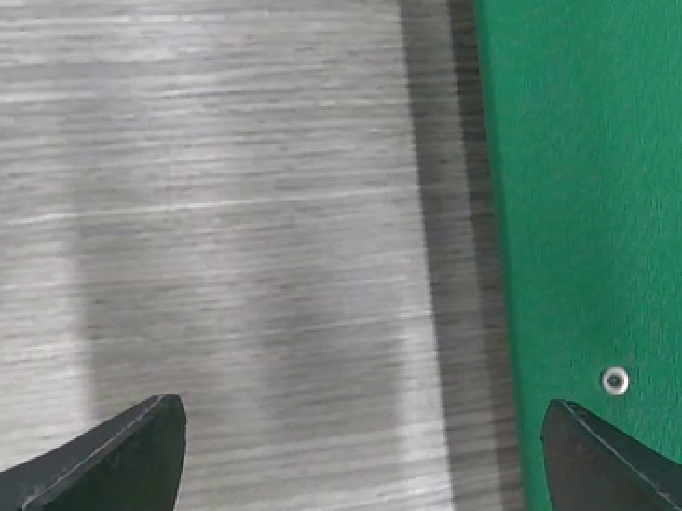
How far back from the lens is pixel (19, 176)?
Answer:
201 mm or so.
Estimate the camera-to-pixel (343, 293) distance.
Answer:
It's 214 mm away.
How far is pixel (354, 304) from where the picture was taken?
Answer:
About 215 mm from the camera.
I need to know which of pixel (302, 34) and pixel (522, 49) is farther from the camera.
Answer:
Pixel (302, 34), by depth.
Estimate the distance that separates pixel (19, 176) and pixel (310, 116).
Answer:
Estimated: 81 mm.
